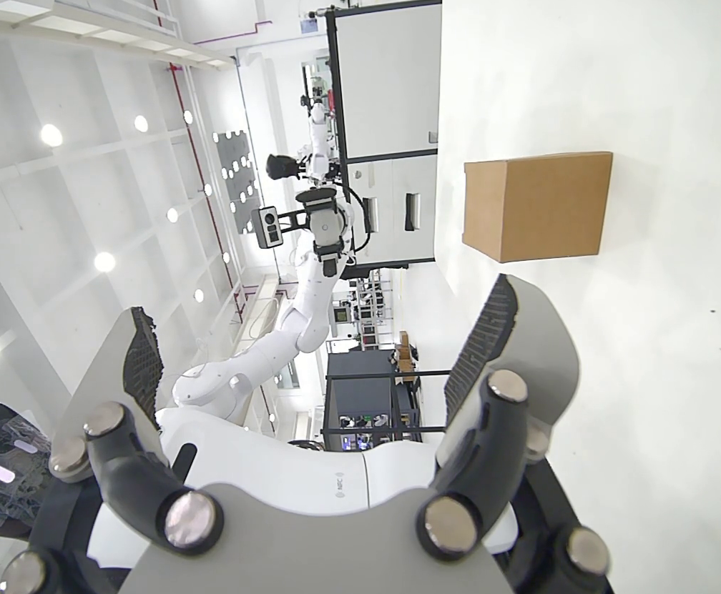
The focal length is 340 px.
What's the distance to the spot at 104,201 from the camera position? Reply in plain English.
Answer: The range from the camera to the spot at 104,201 is 4.12 m.
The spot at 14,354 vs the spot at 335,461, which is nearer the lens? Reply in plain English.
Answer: Between the spot at 14,354 and the spot at 335,461, the one closer to the camera is the spot at 335,461.
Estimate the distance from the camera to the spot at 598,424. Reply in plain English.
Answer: Measured from the camera, the spot at 598,424 is 0.30 m away.
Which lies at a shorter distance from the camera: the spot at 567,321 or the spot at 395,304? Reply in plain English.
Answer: Of the spot at 567,321 and the spot at 395,304, the camera is closer to the spot at 567,321.
